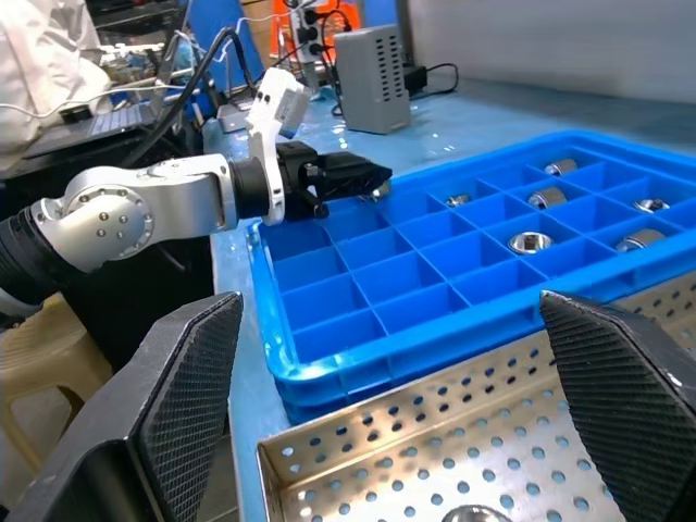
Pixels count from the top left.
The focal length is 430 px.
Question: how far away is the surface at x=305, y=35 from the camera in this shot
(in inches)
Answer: 45.1 inches.

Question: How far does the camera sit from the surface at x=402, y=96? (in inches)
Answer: 31.2 inches.

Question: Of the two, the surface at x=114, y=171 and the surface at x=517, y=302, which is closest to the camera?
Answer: The surface at x=517, y=302.

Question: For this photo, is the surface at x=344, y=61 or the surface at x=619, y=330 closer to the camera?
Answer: The surface at x=619, y=330.

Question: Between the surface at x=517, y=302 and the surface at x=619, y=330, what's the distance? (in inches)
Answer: 6.6 inches.

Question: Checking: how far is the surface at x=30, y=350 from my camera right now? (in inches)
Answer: 37.9 inches.

